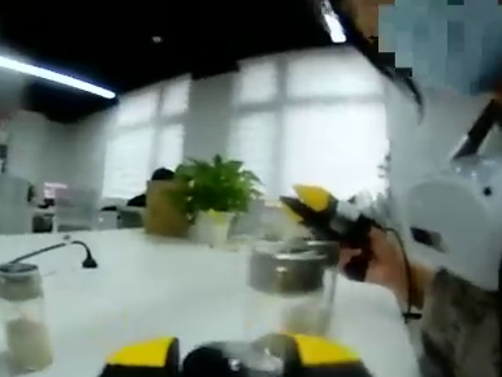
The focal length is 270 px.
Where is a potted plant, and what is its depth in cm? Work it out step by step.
Location: (220, 189)
Opposite edges: (189, 220), (235, 160)
Span in pixels = √((235 - 189)² + (220 - 160)²) = 76 px
True span ≈ 32.6 cm
Distance from the camera = focal length · true span / span in pixels = 270 · 32.6 / 76 = 115.8 cm
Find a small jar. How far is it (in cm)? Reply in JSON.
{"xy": [17, 280], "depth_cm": 16.1}
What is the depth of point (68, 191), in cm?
239.5
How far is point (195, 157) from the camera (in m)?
3.284
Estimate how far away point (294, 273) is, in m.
0.168
